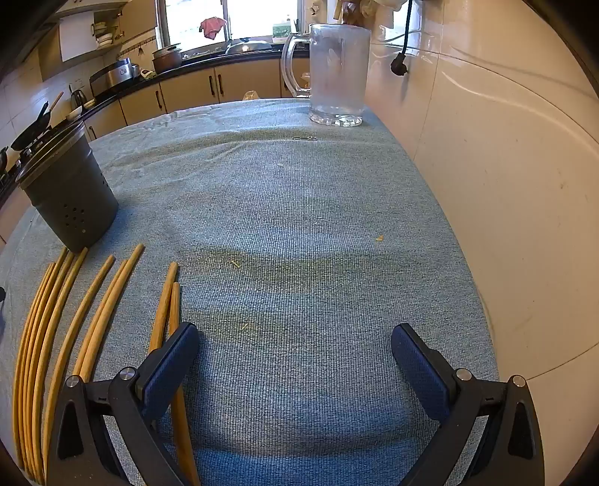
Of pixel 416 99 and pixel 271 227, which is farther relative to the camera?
pixel 416 99

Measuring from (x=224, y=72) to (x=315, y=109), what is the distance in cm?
111.7

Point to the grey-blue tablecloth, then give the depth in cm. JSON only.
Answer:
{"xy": [300, 209], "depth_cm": 16.4}

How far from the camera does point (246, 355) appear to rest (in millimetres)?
104

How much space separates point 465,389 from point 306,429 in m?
0.07

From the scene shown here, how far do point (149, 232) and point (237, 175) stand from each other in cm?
9.1

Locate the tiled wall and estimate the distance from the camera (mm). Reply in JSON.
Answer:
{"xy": [487, 187], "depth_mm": 207}

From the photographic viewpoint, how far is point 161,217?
0.536 ft

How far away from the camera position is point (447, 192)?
0.30m

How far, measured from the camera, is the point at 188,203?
0.568ft

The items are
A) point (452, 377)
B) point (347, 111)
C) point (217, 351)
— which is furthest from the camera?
point (347, 111)

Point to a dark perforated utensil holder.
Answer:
(67,191)

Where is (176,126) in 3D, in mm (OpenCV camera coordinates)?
(-194, -216, 295)

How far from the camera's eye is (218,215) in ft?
0.53

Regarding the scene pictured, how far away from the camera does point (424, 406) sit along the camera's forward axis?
65mm

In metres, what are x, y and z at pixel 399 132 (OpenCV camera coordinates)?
(0.248, -0.298, 0.448)

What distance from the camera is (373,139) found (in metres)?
0.24

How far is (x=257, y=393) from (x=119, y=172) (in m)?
0.30

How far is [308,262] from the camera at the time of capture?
0.448 feet

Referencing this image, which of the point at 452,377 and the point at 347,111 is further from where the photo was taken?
the point at 347,111

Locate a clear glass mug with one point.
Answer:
(333,71)
